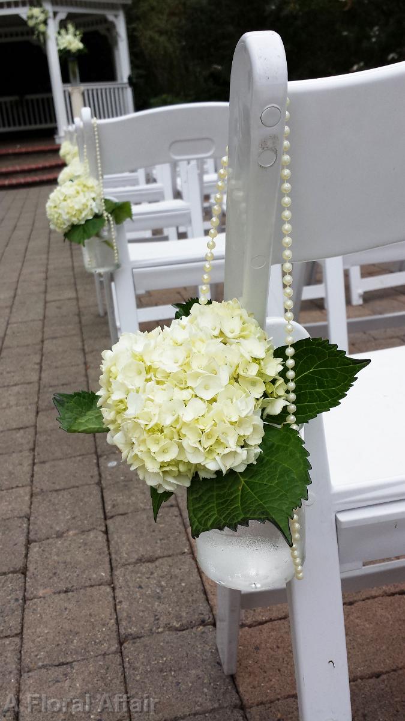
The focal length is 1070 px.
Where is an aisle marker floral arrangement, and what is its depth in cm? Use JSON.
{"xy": [218, 400], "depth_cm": 100.7}
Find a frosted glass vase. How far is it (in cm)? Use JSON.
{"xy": [248, 556], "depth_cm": 105.5}
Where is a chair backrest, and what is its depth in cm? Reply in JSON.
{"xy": [158, 136], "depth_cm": 252.5}
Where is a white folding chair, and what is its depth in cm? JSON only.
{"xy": [150, 152], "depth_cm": 252.7}
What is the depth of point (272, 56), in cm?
91.0
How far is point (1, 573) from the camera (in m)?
2.078
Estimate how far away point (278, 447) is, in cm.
102.6
